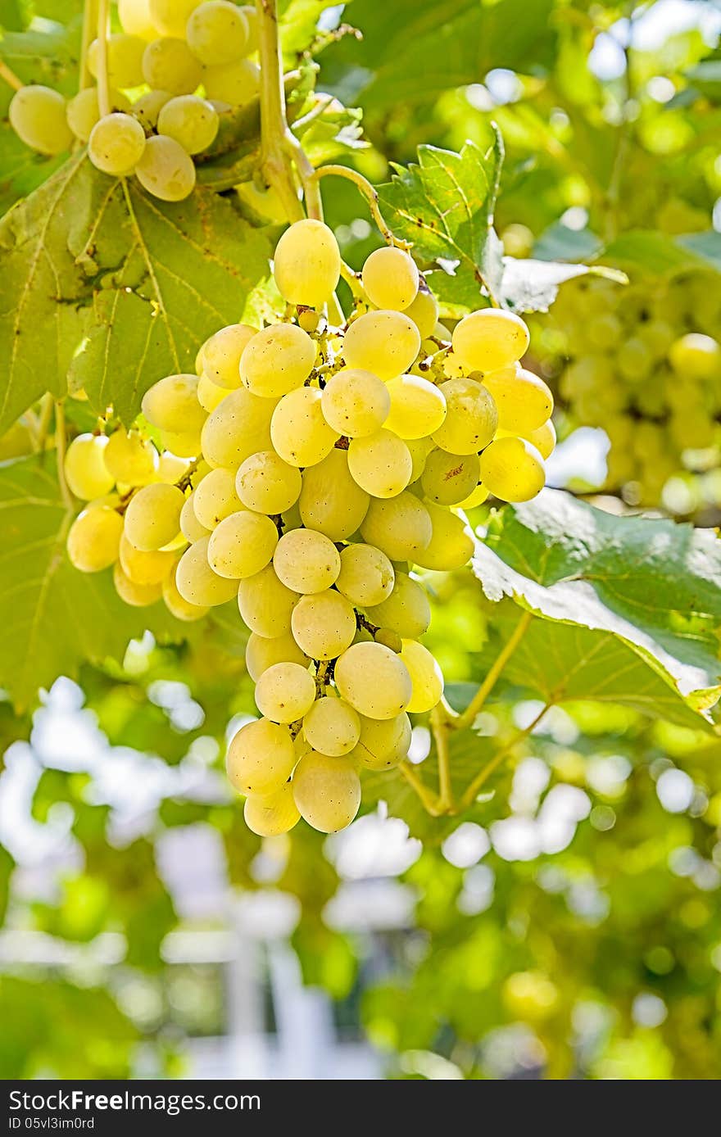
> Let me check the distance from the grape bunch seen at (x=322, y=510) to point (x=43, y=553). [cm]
It's about 23 cm.
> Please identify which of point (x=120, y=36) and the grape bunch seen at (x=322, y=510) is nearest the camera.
Pretty sure it's the grape bunch seen at (x=322, y=510).
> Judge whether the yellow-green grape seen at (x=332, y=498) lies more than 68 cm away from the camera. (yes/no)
no
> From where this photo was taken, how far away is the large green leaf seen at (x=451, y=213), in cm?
It's 53 cm away.
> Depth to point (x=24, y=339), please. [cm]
54 cm.
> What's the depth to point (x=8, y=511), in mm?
It's about 641 mm away.
